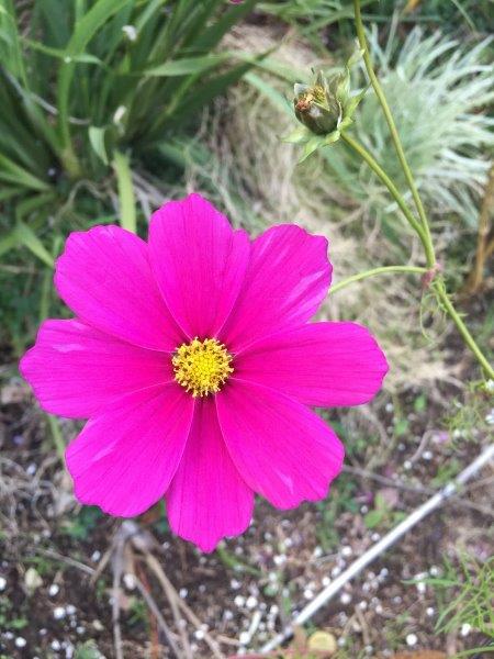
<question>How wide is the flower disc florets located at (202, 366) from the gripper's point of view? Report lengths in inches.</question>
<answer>0.5 in.</answer>
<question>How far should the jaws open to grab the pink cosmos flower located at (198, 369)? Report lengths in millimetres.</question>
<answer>76 mm.</answer>
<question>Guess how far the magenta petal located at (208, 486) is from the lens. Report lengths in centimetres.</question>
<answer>26.7 cm.</answer>
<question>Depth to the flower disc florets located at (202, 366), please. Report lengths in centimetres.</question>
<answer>27.2 cm.</answer>
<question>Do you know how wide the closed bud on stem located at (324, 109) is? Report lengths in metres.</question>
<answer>0.014 m.</answer>
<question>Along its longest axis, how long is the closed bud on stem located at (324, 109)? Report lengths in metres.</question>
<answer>0.026 m.</answer>
